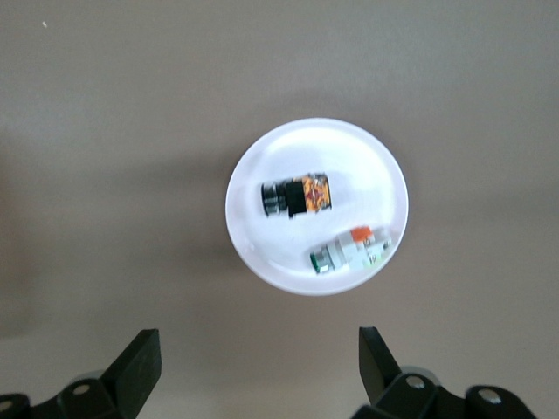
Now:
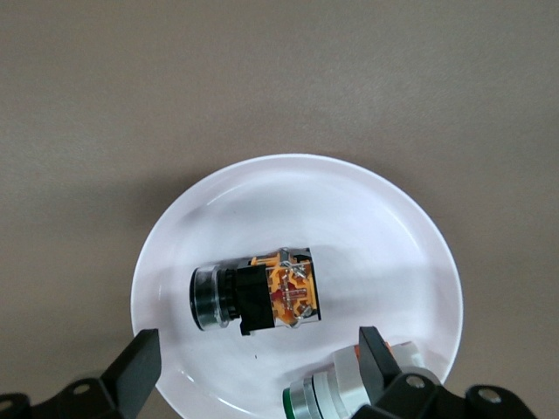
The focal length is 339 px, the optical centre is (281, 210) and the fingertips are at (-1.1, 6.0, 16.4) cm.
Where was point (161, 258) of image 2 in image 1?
[240, 181]
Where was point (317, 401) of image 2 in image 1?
[329, 255]
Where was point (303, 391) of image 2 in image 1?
[322, 252]
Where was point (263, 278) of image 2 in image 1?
[301, 186]
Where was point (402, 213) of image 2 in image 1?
[377, 153]
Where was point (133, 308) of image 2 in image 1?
[226, 208]
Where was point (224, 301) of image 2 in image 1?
[280, 199]
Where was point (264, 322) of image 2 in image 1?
[302, 208]
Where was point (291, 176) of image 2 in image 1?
[314, 132]
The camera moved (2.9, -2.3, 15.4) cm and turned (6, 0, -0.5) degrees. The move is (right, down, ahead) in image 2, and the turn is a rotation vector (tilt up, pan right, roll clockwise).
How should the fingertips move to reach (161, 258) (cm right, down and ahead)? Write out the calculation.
Same point in image 1: (240, 181)
Lens distortion: small
With the camera's turn undone = (240, 181) rotated by (-6, 0, 0.5) degrees = (240, 216)
Shift in x = 240 − 161 = 79 px
Pixels from centre = 240 − 281 = -41 px
Depth = (focal length × move right − pixels from centre × move ahead) / shift = (339 × 2.9 − (-41) × 15.4) / 79 = (983.1 − (-631.4)) / 79 = 1614.5 / 79 = 20.4 cm
Right of the camera = (x − centre x) × depth / focal length = (161 − 281) × 20.4 / 339 = -7.2 cm
Down from the camera = (y − centre y) × depth / focal length = (258 − 210) × 20.4 / 339 = 2.9 cm
From the fingertips = (right, down, depth) − fingertips = (-7.2, 2.9, 20.4) − (-1.1, 6.0, 16.4) = (-6.1, -3.1, 4.0) cm
Between the fingers? no
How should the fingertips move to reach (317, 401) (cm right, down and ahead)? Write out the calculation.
Same point in image 1: (329, 255)
Lens distortion: small
With the camera's turn undone = (329, 255) rotated by (-6, 0, 0.5) degrees = (329, 292)
Shift in y = 292 − 401 = -109 px
Pixels from centre = 292 − 210 = 82 px
Depth = (focal length × move down − pixels from centre × move ahead) / shift = (339 × (-2.3) − 82 × 15.4) / (-109) = (-779.7 − 1262.8) / (-109) = -2042.5 / (-109) = 18.7 cm
Right of the camera = (x − centre x) × depth / focal length = (317 − 281) × 18.7 / 339 = 2.0 cm
Down from the camera = (y − centre y) × depth / focal length = (401 − 210) × 18.7 / 339 = 10.5 cm
From the fingertips = (right, down, depth) − fingertips = (2.0, 10.5, 18.7) − (-1.1, 6.0, 16.4) = (3.1, 4.5, 2.3) cm
Between the fingers? no
